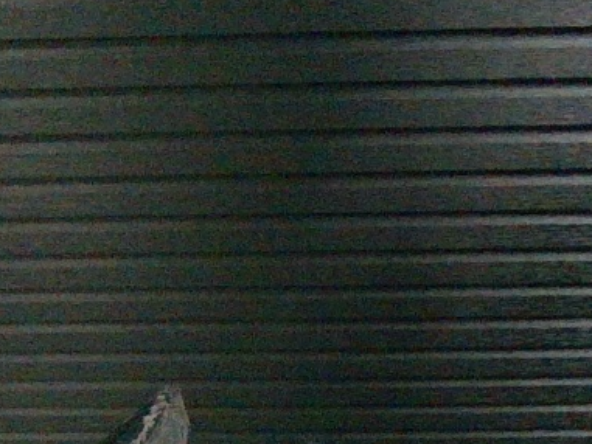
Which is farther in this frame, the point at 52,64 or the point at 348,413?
the point at 348,413

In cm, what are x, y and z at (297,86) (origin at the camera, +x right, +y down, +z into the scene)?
(0.2, -6.4, 29.9)

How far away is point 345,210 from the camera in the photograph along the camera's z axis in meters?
0.326

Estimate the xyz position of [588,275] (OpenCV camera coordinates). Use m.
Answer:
(0.160, 0.029, 0.322)

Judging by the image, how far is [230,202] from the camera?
13.16 inches

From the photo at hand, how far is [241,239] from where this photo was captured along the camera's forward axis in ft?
1.125

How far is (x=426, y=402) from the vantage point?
37.0 cm

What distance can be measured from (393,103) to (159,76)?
11.1cm

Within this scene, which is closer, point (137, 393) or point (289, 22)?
point (289, 22)

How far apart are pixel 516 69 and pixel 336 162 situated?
0.097 meters

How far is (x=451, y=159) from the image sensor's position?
12.03 inches

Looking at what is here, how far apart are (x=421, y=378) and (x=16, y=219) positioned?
0.245 m

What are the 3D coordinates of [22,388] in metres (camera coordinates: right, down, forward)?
(-0.169, 0.105, 0.407)

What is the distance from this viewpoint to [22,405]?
16.26 inches

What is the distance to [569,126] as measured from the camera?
29.4 cm

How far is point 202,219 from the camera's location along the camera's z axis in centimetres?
34.2

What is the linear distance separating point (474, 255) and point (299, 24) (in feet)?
0.488

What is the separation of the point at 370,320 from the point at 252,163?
0.365 ft

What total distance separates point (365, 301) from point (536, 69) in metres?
0.152

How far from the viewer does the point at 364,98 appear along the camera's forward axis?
11.70 inches

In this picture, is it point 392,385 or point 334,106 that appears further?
point 392,385
